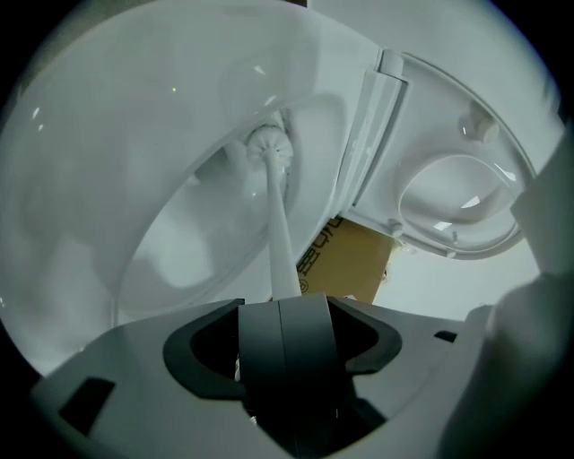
(1) So how far away from us is pixel (223,265) in this picture? Tell me briefly.
Solution: About 28.3 centimeters.
(2) What's the distance to pixel (329,177) from the camera position? Tell me briefly.
Solution: It's 24.0 centimeters away.
(3) Estimate the camera's range to pixel (361,313). Tell me briefly.
Solution: About 6.9 centimeters from the camera.
(4) what's the real distance pixel (361,313) to pixel (193,309)
Tell me briefly.
Solution: Somewhere around 10.9 centimeters.
(5) How far do you reckon pixel (329,177) is from pixel (377,186)? Tell me briefly.
Solution: ~13.1 centimeters
(6) I want the one farther from the camera, pixel (377,186) or pixel (193,309). Tell me briefly.
Solution: I'd go with pixel (377,186).
(7) Quick one: pixel (204,314) nearer the lens than pixel (294,160)? True or false?
Solution: true
(8) what is distance between pixel (294,160) and pixel (204,314)
Tell me briefly.
Solution: Best guess: 28.6 centimeters.
